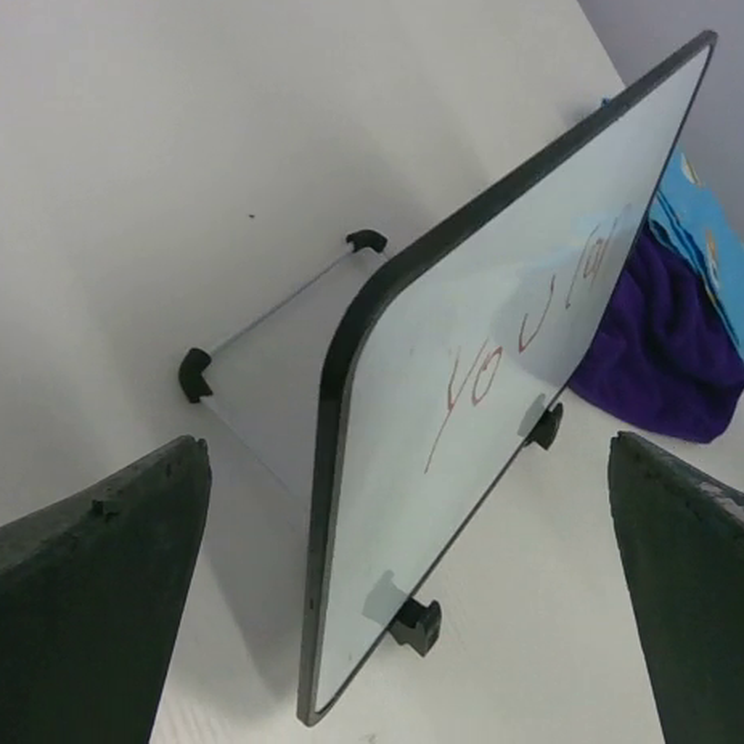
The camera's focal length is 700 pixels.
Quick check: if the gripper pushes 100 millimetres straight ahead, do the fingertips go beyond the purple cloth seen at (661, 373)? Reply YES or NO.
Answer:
NO.
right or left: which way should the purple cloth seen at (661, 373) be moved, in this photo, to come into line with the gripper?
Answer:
Left.
